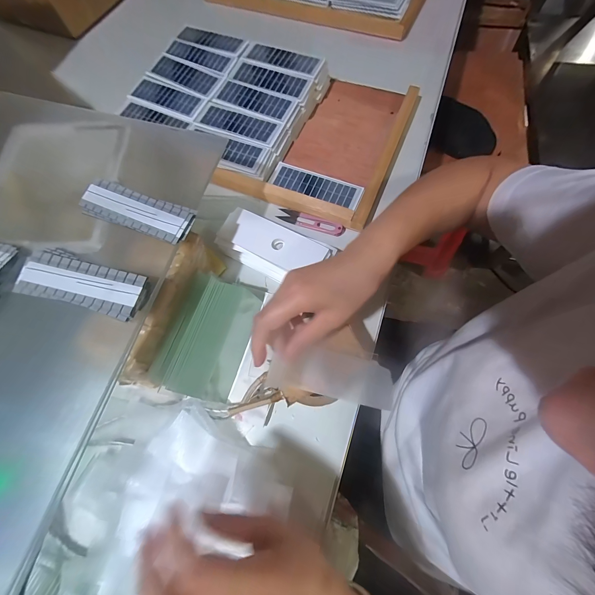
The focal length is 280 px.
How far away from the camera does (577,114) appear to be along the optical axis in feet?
3.451

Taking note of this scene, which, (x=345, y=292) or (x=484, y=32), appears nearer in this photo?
(x=345, y=292)

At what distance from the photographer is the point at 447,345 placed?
0.370 m

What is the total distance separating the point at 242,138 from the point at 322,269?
31.6 centimetres

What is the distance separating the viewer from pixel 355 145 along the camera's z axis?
0.461m

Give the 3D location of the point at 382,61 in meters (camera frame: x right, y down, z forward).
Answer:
(0.182, -0.507, 0.593)

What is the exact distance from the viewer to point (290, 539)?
221mm

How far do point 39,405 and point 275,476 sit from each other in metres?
0.248

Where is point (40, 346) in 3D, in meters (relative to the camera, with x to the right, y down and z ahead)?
(-0.259, 0.050, 0.278)

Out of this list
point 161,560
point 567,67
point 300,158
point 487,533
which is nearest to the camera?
point 161,560

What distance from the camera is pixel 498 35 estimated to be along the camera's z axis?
0.991 metres

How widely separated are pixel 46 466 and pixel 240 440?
0.604 feet

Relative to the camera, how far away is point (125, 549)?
0.865 ft

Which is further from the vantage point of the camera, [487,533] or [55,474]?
[55,474]

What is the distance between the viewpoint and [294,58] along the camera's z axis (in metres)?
0.488

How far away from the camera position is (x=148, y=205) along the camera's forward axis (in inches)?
11.91

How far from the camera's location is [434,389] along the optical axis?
1.090ft

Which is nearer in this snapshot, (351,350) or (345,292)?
(345,292)

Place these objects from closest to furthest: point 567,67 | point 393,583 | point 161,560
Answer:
point 161,560
point 393,583
point 567,67

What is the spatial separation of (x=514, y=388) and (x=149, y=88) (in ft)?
2.223

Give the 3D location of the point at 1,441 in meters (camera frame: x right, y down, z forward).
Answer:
(-0.273, 0.133, 0.254)

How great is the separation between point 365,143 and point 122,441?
54.1 centimetres

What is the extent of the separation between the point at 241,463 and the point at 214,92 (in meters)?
0.563
